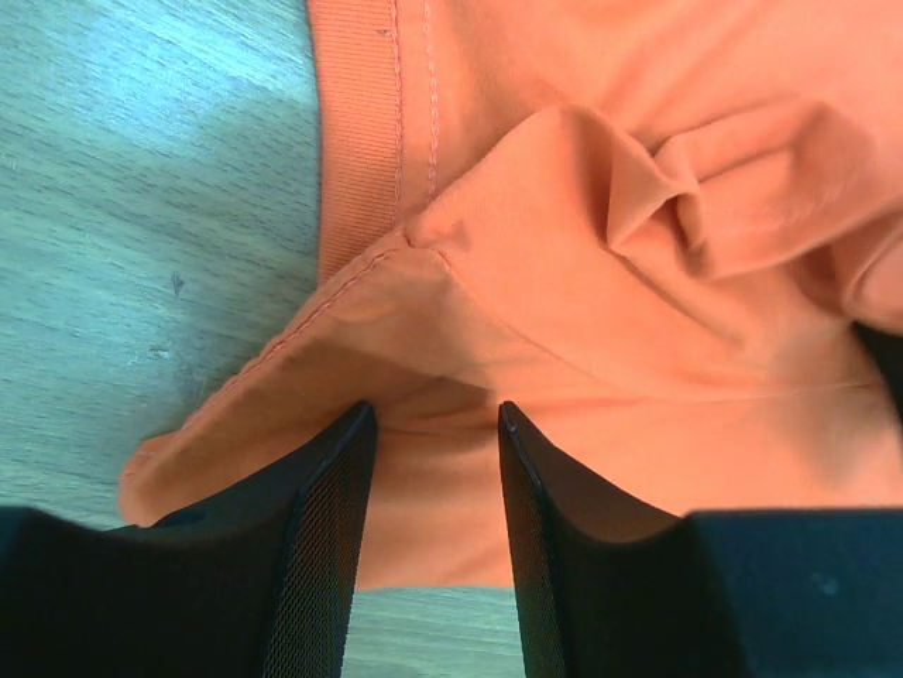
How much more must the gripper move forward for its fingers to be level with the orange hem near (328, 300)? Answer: 1.2 cm.
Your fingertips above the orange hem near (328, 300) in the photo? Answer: No.
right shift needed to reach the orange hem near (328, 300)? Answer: No.
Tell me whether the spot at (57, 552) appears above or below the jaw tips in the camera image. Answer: Below.
